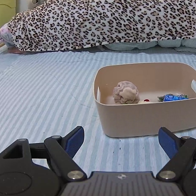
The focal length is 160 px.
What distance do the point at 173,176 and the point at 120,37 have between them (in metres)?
0.789

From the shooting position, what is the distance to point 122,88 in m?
0.439

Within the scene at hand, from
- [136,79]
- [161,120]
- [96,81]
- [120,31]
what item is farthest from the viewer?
[120,31]

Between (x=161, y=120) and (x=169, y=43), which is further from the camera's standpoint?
(x=169, y=43)

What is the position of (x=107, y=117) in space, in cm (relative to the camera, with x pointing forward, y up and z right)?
(33.6, -4.3, 2.1)

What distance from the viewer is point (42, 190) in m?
0.052

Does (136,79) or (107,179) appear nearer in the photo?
(107,179)

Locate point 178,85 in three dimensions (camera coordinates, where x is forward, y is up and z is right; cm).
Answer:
(47.5, 4.0, 26.7)

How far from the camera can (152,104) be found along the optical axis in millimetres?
298

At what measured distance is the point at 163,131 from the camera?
126 millimetres

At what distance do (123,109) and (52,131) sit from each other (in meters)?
0.216

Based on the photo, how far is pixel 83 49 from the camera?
0.854 m

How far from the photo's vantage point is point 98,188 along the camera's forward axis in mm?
54

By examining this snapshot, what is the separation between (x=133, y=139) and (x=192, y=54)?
0.674m

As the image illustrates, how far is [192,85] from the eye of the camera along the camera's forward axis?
42.3 centimetres

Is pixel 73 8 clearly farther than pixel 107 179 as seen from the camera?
Yes

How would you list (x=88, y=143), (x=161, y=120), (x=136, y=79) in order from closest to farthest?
(x=161, y=120)
(x=88, y=143)
(x=136, y=79)

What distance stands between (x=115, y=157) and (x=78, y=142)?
231 mm

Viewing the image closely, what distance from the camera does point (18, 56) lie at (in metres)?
0.891

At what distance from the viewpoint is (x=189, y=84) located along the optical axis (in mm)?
430

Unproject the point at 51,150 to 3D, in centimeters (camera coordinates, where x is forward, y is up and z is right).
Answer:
(8.4, -3.0, -2.7)

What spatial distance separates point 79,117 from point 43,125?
108mm

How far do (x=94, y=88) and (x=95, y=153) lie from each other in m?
0.151
